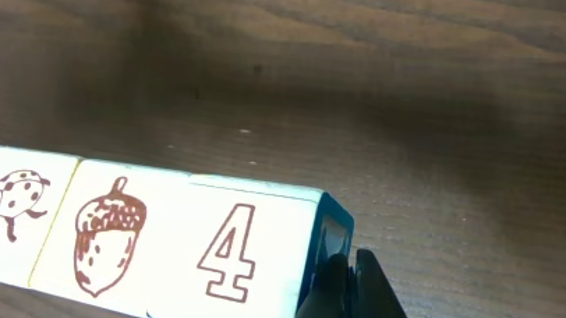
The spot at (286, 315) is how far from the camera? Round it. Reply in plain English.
The camera is separated from the spot at (286, 315) by 9 centimeters.

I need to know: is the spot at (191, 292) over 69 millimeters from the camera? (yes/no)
yes

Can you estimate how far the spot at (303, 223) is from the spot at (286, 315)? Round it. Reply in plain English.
The distance of the spot at (286, 315) from the spot at (303, 223) is about 2 centimeters.

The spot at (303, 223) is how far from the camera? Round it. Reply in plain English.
Measured from the camera, the spot at (303, 223) is 9 centimeters away.

